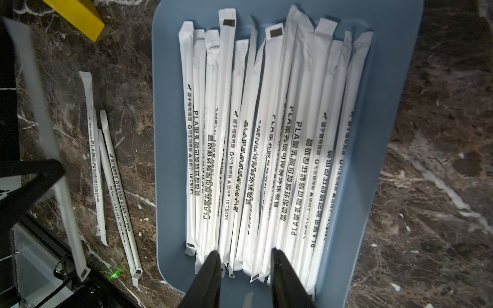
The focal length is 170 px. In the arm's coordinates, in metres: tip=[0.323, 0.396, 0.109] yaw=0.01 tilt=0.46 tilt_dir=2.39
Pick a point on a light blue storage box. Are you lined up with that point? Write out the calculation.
Light blue storage box: pixel (392, 17)
Where the gripper would land: (273, 199)
Offset right in the image: about 0.075 m
Offset up in the image: about 0.129 m
Image right, in the arm's axes = (cos(yaw), sin(yaw)) = (cos(0.01), sin(0.01)) = (1.000, 0.010)
Image up, in the arm's axes = (-sin(yaw), cos(yaw)) = (-0.010, 1.000)
Move = offset right * image right + offset up * image up = 0.075 * (1.000, 0.010) + 0.129 * (-0.010, 1.000) = (0.074, 0.130) m
Target = tip + move = (0.323, 0.396) + (0.074, 0.130) = (0.397, 0.526) m
Distance to move = sqrt(0.074^2 + 0.130^2) = 0.150 m
Lined up (within 0.02 m)? 0.150 >= 0.02, so no
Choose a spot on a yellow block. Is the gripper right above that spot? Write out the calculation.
Yellow block: pixel (77, 11)
Where the gripper would land: (273, 199)
Offset right in the image: about -0.232 m
Offset up in the image: about 0.192 m
Image right, in the arm's axes = (cos(yaw), sin(yaw)) = (cos(0.01), sin(0.01)) = (1.000, 0.010)
Image up, in the arm's axes = (-sin(yaw), cos(yaw)) = (-0.010, 1.000)
Move = offset right * image right + offset up * image up = -0.232 * (1.000, 0.010) + 0.192 * (-0.010, 1.000) = (-0.234, 0.190) m
Target = tip + move = (0.323, 0.396) + (-0.234, 0.190) = (0.089, 0.586) m
Distance to move = sqrt((-0.234)^2 + 0.190^2) = 0.301 m
Lined up (within 0.02 m)? 0.301 >= 0.02, so no
